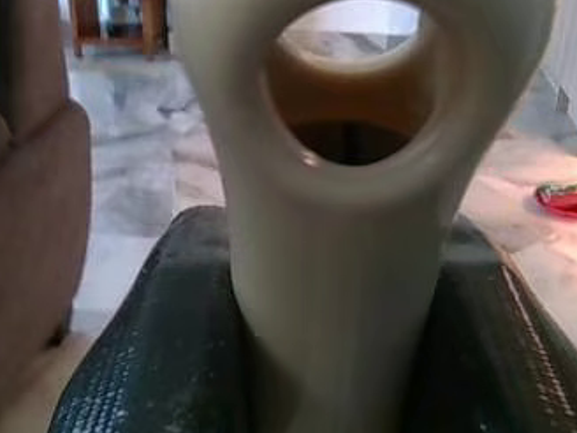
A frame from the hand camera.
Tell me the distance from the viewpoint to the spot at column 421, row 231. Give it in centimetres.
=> Approximately 6.3 cm
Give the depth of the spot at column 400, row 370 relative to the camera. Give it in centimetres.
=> Approximately 7.5 cm
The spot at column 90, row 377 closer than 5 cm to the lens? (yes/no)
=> No
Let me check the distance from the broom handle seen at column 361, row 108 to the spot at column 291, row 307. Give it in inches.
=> Approximately 0.8 in
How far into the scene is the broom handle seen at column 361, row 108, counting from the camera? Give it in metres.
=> Approximately 0.071 m
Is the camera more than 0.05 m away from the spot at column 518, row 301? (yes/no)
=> Yes
